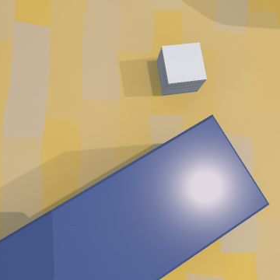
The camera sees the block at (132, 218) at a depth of 155 mm.
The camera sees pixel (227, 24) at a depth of 254 mm.
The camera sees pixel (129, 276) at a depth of 150 mm.
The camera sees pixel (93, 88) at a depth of 236 mm.
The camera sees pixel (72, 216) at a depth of 153 mm.
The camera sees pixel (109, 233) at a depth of 153 mm.
